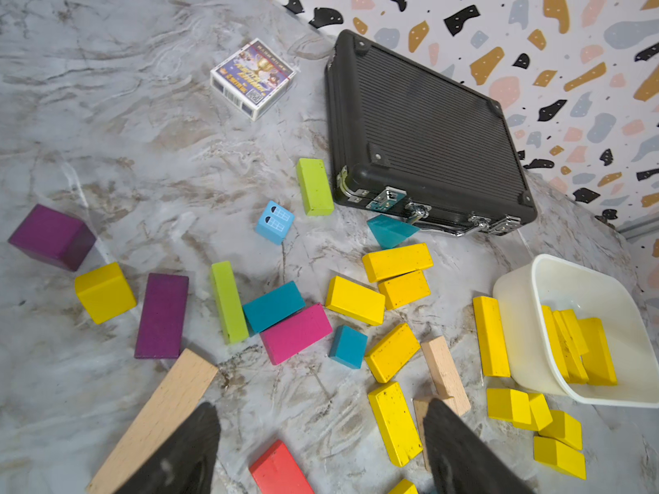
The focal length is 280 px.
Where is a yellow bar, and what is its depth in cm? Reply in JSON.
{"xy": [396, 423], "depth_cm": 25.4}
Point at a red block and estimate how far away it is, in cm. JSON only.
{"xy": [278, 470], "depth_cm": 20.5}
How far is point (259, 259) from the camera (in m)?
0.267
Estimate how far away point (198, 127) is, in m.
0.286
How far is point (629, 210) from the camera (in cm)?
63.5
